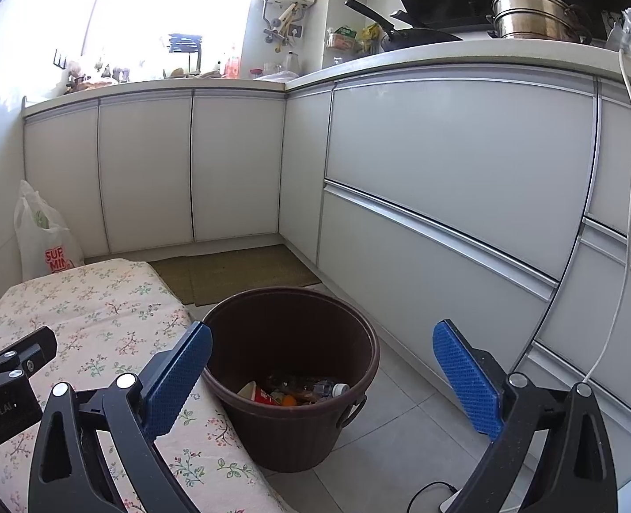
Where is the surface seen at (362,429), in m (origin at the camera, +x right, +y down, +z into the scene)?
(0.099, 0.378, 0.500)

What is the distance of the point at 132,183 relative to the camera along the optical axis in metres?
0.880

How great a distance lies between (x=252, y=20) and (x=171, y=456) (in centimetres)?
194.0

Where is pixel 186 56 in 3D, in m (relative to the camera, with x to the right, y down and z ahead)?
(-0.700, -1.051, 1.031)

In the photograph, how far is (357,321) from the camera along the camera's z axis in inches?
16.51

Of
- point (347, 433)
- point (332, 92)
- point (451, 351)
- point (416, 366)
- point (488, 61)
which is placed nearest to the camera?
point (451, 351)

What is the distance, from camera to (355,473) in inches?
15.80

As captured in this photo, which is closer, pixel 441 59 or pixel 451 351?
pixel 451 351

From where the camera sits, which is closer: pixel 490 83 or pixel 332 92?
pixel 490 83

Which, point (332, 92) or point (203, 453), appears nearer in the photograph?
point (203, 453)

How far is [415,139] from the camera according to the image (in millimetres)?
509

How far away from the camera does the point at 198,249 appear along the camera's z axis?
115.7 centimetres

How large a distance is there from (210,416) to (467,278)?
472mm

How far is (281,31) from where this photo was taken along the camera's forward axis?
49.17 inches

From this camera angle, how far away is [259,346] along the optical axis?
491mm

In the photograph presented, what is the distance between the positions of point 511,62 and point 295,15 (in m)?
1.596

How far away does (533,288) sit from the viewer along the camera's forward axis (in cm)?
33.1

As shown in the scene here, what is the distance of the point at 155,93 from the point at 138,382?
1122mm

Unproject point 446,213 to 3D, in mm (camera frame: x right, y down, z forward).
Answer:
(253, -82, 477)

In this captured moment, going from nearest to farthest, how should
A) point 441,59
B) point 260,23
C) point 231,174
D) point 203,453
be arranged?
point 203,453 → point 441,59 → point 231,174 → point 260,23

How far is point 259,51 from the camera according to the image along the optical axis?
4.278 feet

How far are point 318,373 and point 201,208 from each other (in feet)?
2.820

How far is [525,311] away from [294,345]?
1.408 feet
